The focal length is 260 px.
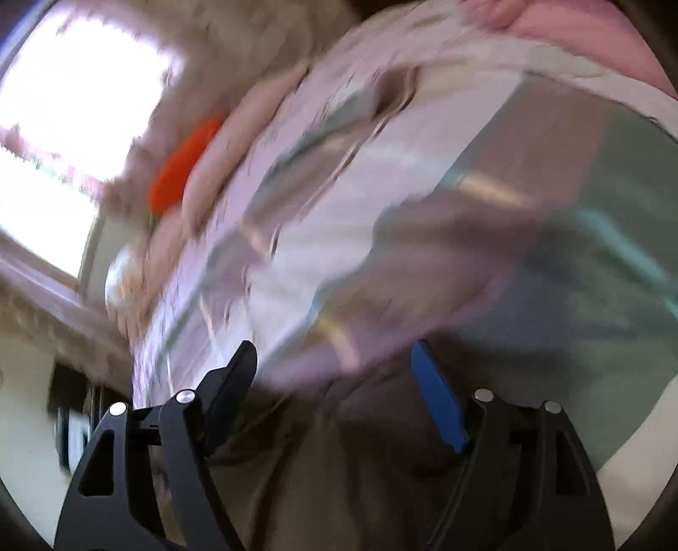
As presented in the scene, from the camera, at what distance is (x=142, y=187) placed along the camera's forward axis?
0.99 metres

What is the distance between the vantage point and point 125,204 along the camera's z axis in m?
0.97

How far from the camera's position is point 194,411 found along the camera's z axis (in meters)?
0.07

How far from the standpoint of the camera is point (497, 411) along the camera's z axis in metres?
0.07

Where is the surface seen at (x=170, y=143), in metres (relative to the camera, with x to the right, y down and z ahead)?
(-0.805, -0.651, 0.957)

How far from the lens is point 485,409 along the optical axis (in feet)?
0.22

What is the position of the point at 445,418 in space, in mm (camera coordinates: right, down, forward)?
(40, 52, 78)

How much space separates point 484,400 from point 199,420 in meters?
0.10

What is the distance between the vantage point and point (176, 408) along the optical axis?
2.57 inches

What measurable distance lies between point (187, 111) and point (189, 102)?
49 mm

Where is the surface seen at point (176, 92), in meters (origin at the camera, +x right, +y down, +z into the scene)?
(-0.752, -0.871, 0.820)

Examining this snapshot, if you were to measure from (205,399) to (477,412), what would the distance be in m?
0.09

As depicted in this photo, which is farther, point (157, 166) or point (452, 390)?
point (157, 166)

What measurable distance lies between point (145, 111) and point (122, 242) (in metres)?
0.73

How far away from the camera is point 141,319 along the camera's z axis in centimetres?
96.5

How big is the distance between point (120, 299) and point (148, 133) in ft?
2.61

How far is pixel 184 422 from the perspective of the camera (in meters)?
0.06

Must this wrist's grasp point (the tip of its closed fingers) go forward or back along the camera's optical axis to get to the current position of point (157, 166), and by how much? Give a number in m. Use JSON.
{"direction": "forward", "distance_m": 0.857}

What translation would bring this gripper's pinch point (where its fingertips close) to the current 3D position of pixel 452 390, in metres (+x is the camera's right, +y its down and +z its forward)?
(0.042, 0.005, -0.048)

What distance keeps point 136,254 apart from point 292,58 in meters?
1.20

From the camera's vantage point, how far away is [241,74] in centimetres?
91.6

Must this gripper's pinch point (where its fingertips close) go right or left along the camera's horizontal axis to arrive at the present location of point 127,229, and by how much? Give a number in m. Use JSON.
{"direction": "left", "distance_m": 1.146}

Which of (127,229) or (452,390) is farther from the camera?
(127,229)
